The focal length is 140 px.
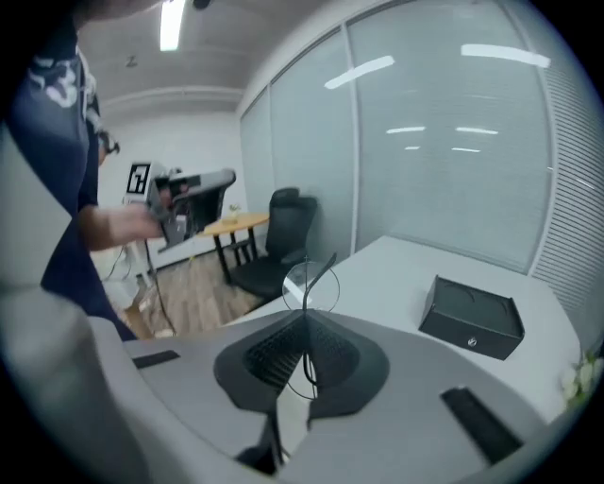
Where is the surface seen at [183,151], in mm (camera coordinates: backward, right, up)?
(-1670, -1941, 1440)

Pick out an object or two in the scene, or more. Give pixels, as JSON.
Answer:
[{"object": "black box", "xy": [472, 316]}, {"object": "round lens", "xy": [310, 284]}]

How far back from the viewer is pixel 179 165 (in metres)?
1.707

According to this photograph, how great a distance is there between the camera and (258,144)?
66.36 inches

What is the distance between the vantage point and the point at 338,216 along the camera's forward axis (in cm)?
109.5

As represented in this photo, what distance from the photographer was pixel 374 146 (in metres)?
0.716

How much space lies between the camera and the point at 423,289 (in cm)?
38.7

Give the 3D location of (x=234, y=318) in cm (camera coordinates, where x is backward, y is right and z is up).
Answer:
(-120.2, -66.9, -74.5)

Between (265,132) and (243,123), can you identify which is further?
(243,123)

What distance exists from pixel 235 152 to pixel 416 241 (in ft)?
9.241

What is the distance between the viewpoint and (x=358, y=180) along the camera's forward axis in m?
0.863

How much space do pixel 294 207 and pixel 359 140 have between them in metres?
0.736

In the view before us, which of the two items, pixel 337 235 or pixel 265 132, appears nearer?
pixel 337 235

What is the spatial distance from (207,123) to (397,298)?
10.472 feet

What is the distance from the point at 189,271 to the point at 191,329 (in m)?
1.206

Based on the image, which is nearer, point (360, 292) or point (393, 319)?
point (393, 319)

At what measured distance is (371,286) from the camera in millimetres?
441

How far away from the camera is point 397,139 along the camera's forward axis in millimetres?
598
